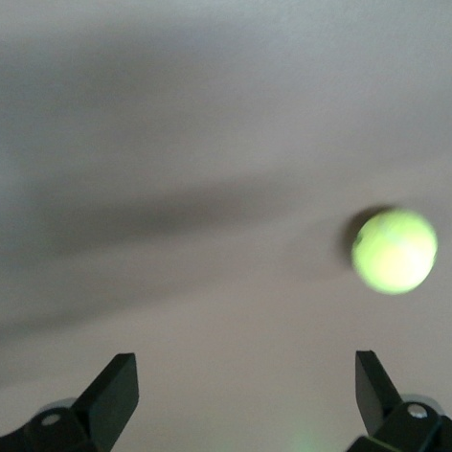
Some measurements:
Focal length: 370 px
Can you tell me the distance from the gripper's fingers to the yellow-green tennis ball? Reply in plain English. The gap is 17.4 centimetres.
